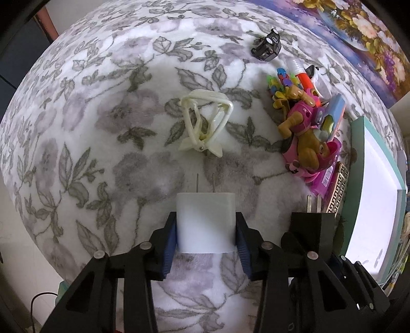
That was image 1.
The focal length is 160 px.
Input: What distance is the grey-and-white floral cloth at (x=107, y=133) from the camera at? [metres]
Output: 0.132
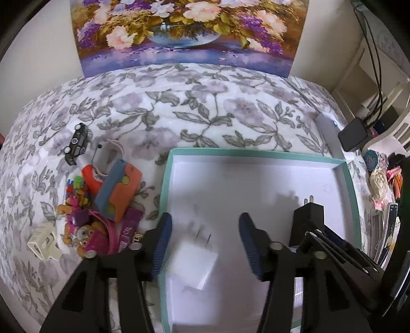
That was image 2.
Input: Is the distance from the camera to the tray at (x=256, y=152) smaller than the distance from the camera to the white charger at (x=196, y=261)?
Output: nope
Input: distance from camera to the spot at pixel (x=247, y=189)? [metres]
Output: 0.193
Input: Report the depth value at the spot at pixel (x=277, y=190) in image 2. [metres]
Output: 0.195
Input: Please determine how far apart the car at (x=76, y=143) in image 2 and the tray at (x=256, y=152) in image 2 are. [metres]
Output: 0.265
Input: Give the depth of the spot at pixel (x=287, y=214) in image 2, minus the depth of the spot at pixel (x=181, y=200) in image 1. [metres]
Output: 0.076
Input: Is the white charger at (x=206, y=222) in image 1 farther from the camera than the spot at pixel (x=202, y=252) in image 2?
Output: nope
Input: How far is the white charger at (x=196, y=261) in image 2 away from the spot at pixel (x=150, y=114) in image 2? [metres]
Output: 0.225
